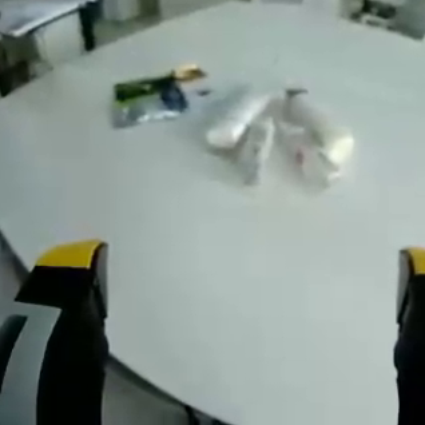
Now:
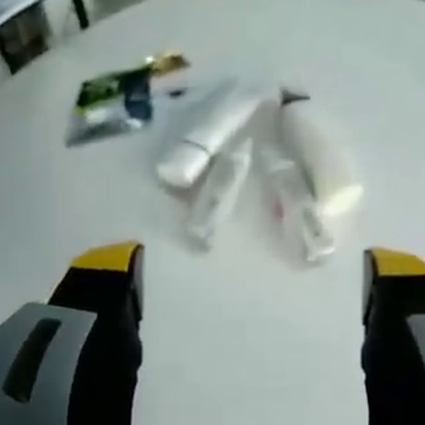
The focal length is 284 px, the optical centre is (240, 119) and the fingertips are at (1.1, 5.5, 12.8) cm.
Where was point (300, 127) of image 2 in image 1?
[306, 108]
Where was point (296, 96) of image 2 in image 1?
[299, 90]
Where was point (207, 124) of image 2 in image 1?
[240, 108]
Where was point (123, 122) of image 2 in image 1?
[162, 111]
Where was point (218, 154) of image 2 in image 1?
[251, 125]
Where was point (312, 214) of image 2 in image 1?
[324, 155]
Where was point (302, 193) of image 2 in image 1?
[315, 146]
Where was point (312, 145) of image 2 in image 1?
[317, 117]
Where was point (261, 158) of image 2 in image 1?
[281, 128]
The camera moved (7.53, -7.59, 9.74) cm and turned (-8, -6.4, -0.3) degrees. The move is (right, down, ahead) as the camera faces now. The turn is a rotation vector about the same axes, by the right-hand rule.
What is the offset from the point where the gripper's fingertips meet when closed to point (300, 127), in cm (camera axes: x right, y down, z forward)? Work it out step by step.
Match in image 1: (306, 108)
Lens distortion: small
Corrected for the turn = (306, 108) rotated by (8, 6.4, 0.3) degrees = (342, 67)
Disparity in y = 67 - 127 = -60 px
Pixels from centre = 67 - 119 = -52 px
Depth = (focal length * move down - pixels from centre * move ahead) / disparity = (284 * (-7.59) - (-52) * 9.74) / (-60) = (-2155.56 - (-506.48)) / (-60) = -1649.08 / (-60) = 27.5 cm
Right of the camera = (x - centre x) * depth / focal length = (300 - 240) * 27.5 / 284 = 5.8 cm
Down from the camera = (y - centre y) * depth / focal length = (127 - 119) * 27.5 / 284 = 0.8 cm
From the fingertips = (right, down, depth) - fingertips = (5.8, 0.8, 27.5) - (1.1, 5.5, 12.8) = (4.7, -4.7, 14.7) cm
Between the fingers? no
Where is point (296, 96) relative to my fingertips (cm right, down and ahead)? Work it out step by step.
Match in image 1: (299, 90)
Lens distortion: small
Corrected for the turn = (299, 90) rotated by (8, 6.4, 0.3) degrees = (335, 48)
Disparity in y = 48 - 96 = -48 px
Pixels from centre = 48 - 119 = -71 px
Depth = (focal length * move down - pixels from centre * move ahead) / disparity = (284 * (-7.59) - (-71) * 9.74) / (-48) = (-2155.56 - (-691.54)) / (-48) = -1464.02 / (-48) = 30.5 cm
Right of the camera = (x - centre x) * depth / focal length = (296 - 240) * 30.5 / 284 = 6.0 cm
Down from the camera = (y - centre y) * depth / focal length = (96 - 119) * 30.5 / 284 = -2.5 cm
From the fingertips = (right, down, depth) - fingertips = (6.0, -2.5, 30.5) - (1.1, 5.5, 12.8) = (4.9, -8.0, 17.7) cm
Between the fingers? no
